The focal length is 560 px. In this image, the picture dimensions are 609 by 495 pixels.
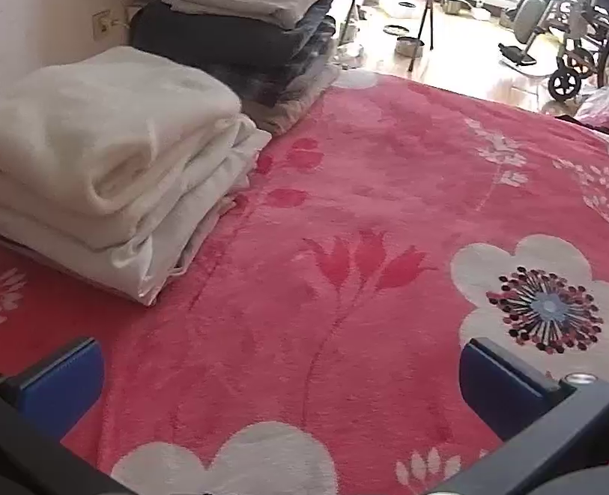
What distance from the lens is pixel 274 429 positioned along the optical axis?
0.440 metres

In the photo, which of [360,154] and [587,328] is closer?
[587,328]

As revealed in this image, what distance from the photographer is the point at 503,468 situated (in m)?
0.068

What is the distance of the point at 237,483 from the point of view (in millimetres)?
400

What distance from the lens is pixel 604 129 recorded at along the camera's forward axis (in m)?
1.808

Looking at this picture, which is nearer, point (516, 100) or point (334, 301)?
point (334, 301)

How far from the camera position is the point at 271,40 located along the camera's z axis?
744mm

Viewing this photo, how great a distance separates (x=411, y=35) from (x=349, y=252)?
2.379m

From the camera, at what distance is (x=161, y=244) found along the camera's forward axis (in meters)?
0.497

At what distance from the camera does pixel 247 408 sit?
17.89 inches

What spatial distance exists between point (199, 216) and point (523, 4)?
91.13 inches

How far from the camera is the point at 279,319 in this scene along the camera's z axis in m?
0.537

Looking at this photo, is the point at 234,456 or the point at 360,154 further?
the point at 360,154

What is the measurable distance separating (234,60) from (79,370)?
0.716 meters

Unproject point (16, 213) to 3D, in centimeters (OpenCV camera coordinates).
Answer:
(-27.4, -3.0, 48.9)

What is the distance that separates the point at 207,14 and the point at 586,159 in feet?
2.105

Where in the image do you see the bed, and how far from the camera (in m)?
(345, 217), 0.674 m

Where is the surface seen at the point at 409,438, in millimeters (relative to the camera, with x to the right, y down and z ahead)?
(86, 155, 435)
